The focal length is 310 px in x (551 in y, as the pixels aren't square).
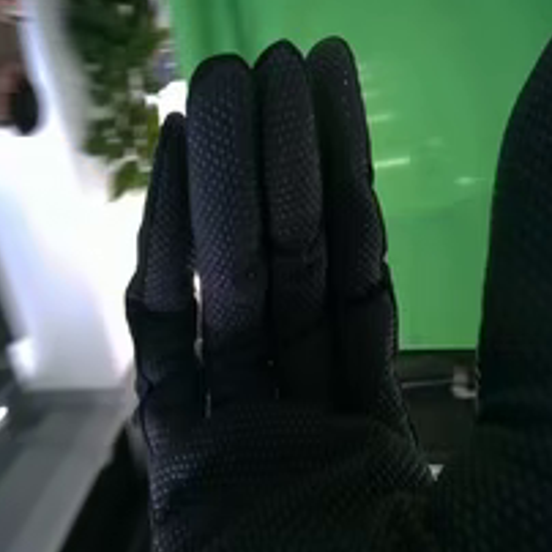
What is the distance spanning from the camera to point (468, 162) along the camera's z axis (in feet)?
3.755

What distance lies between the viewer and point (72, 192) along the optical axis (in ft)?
7.820

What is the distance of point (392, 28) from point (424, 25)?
0.111 meters

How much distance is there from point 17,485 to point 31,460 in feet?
0.429

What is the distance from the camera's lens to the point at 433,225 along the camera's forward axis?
1231 mm

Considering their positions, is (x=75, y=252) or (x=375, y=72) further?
(x=75, y=252)

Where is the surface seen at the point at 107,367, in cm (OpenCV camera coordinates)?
(-150.0, 45.9, 277.4)

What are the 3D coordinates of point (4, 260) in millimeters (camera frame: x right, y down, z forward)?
(-2247, -71, 2566)

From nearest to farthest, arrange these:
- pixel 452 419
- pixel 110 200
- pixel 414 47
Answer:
pixel 414 47
pixel 452 419
pixel 110 200

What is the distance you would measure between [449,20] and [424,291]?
599mm

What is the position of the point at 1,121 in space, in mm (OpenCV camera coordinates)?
(-1452, -460, 1635)

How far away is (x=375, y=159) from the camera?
1211 millimetres

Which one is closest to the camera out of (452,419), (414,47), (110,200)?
(414,47)

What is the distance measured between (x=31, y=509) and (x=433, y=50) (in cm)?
312.3

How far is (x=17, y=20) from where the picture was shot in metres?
1.565

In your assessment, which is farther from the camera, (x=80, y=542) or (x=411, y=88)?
(x=80, y=542)

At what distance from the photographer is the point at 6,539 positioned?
90.19 inches

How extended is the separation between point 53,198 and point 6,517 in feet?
4.611

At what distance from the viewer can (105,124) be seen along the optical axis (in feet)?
8.132

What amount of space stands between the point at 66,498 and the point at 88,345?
70.2 centimetres

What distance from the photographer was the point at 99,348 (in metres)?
2.728

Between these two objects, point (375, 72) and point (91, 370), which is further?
point (91, 370)

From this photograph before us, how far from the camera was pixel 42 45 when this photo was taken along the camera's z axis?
2111mm
